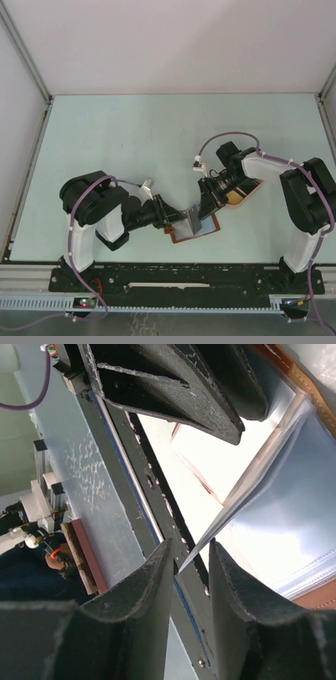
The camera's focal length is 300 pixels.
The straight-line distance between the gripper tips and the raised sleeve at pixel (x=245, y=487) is 0.051 m.
